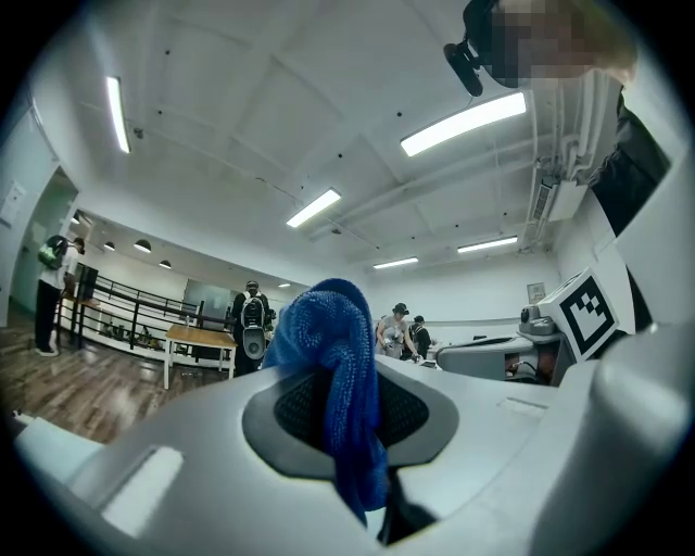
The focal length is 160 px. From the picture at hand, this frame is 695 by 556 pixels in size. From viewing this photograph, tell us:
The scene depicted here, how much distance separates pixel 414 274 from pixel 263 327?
173.58 inches

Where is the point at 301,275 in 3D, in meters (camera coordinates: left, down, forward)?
(1.160, 0.014, 4.149)

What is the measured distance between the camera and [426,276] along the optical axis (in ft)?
15.281

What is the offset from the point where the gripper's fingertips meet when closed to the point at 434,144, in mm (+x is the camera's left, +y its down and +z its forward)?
(-800, -1237, 1039)

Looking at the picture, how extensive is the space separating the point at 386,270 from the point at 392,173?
369.1 centimetres

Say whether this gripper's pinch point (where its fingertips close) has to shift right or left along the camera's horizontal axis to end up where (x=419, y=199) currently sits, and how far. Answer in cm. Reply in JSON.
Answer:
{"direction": "right", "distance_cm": 124.7}

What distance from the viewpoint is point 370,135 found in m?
1.829

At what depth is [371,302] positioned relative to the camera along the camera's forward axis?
5733 mm

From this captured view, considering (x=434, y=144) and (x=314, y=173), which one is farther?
(x=314, y=173)

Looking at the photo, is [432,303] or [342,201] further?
[432,303]

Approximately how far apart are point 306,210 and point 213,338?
94.91 inches

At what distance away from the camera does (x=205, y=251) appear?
8.470ft

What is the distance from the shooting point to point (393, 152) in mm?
2011

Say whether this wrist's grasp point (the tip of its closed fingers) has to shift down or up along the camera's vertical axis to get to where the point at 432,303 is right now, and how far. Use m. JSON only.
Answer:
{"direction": "down", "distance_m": 0.780}

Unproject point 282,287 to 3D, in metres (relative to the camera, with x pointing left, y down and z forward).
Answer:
(2.850, 0.564, 7.089)

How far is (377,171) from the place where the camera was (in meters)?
2.378

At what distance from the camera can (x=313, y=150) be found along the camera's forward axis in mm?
2155

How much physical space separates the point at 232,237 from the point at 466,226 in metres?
5.016

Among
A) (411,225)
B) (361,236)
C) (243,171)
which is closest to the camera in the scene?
(243,171)

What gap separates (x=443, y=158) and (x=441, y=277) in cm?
332.2

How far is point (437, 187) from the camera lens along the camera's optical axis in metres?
2.225

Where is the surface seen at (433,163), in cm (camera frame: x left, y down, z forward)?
(-131.6, -167.5, 200.5)

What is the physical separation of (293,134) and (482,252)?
481.9cm

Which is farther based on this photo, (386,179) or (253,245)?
(253,245)

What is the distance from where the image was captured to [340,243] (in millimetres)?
4568

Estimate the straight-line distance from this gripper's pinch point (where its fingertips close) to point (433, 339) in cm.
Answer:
481.9

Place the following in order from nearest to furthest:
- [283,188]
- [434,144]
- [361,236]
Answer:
[434,144] → [283,188] → [361,236]
